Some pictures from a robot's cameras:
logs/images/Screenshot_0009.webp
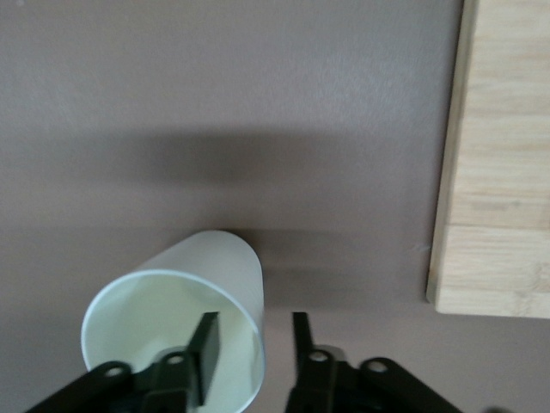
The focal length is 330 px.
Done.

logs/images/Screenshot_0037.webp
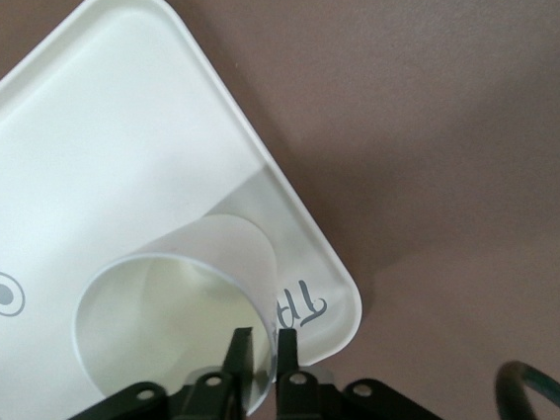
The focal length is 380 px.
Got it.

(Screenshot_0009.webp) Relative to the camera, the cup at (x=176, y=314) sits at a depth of 7.4 inches.
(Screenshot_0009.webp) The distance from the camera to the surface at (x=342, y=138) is 7.3 inches.
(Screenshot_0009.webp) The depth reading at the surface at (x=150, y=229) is 8.1 inches.
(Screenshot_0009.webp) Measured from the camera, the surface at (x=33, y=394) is 9.6 inches away.
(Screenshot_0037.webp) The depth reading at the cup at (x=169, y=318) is 7.6 inches.
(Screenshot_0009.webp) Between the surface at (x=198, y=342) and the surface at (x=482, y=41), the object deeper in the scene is the surface at (x=482, y=41).
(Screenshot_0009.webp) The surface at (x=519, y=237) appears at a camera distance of 7.0 inches.
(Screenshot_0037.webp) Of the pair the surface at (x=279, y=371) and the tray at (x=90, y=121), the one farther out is the tray at (x=90, y=121).
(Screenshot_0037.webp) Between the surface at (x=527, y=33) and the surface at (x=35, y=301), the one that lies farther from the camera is the surface at (x=35, y=301).
